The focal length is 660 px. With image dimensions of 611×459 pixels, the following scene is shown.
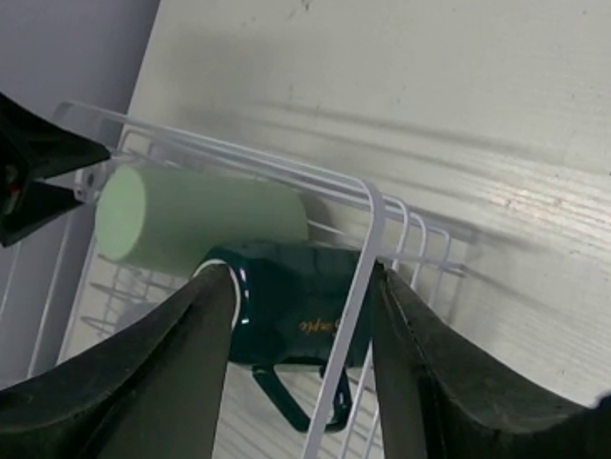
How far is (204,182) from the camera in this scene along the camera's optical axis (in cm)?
43.4

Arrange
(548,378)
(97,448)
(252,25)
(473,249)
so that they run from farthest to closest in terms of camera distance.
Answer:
(252,25) → (473,249) → (548,378) → (97,448)

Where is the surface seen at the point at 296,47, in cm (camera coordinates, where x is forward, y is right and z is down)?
(55.3, -0.8, -15.6)

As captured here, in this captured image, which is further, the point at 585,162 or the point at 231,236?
the point at 231,236

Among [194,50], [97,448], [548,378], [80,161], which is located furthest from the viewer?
[194,50]

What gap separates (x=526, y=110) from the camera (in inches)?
15.50

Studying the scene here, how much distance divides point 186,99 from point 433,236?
0.335 m

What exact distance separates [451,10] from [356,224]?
164 millimetres

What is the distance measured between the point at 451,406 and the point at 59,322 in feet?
2.596

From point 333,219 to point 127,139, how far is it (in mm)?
339

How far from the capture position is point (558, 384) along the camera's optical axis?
1.175ft

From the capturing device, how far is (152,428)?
0.085 meters

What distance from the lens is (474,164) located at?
0.414 m

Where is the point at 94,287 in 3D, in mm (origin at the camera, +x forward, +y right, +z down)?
(731, -233, 64)

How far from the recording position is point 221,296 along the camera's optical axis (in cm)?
13.3

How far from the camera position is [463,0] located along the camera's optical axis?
0.438 meters

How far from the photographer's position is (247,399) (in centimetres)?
53.1

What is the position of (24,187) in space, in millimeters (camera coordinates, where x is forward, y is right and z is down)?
(491, -209, -31)

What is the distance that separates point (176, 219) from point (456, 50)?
21.7cm

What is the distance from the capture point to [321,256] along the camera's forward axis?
39.2 cm

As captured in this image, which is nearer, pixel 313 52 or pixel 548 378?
pixel 548 378

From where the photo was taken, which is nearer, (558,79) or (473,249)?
(558,79)

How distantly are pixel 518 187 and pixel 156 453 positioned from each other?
342 mm
